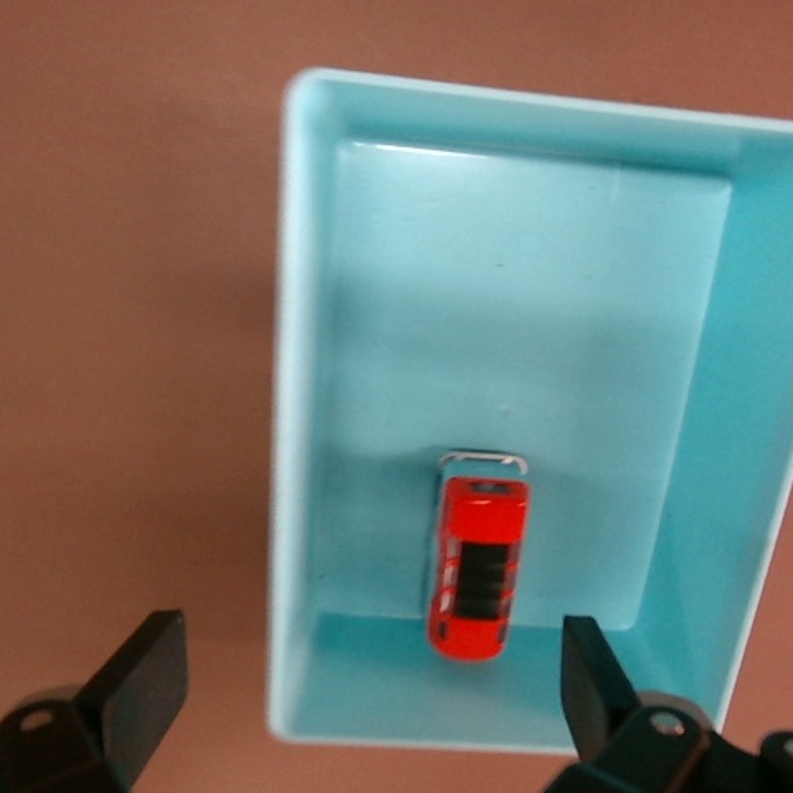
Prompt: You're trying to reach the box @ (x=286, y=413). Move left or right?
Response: Left.

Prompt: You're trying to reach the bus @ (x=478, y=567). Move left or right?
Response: Right.

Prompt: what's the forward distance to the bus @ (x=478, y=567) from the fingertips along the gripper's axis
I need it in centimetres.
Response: ~18.0 cm.

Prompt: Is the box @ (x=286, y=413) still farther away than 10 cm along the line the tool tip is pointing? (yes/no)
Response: Yes.

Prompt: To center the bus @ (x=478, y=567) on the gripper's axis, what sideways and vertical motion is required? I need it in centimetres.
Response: Right by 4.3 cm and down by 5.3 cm.

